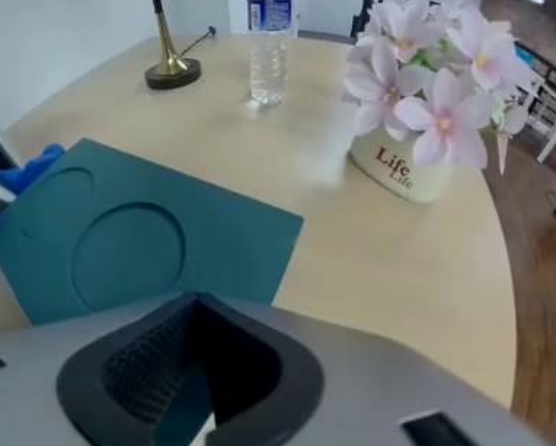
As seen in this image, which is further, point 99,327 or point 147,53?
point 147,53

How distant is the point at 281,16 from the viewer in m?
0.227

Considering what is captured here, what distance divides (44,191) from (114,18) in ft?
2.694

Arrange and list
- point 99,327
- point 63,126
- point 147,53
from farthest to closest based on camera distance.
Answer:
point 147,53
point 63,126
point 99,327

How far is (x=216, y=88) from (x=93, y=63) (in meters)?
0.546

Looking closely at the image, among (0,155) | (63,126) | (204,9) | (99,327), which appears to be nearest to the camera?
(99,327)

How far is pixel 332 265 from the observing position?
0.691ft

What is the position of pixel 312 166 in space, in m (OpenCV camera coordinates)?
(0.044, -0.067, 0.274)

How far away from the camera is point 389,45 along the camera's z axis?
0.140 metres

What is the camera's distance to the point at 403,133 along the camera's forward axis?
0.494ft

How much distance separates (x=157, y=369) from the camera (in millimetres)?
72

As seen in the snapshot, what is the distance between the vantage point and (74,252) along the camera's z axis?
0.359 ft

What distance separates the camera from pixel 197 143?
0.903 ft

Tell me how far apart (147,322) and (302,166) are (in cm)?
24.0

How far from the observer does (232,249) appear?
5.34 inches

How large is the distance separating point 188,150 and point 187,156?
0.013 m

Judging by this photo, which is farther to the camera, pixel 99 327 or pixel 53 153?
pixel 53 153

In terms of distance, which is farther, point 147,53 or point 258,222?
point 147,53

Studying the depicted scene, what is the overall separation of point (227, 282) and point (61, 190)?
162 mm

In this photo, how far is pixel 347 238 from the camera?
228mm

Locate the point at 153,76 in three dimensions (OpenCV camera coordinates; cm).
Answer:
(-24.4, -30.8, 34.3)

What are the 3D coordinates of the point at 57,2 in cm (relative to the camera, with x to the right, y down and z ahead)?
(-56.0, -61.9, 20.9)

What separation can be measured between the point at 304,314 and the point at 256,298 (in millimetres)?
73
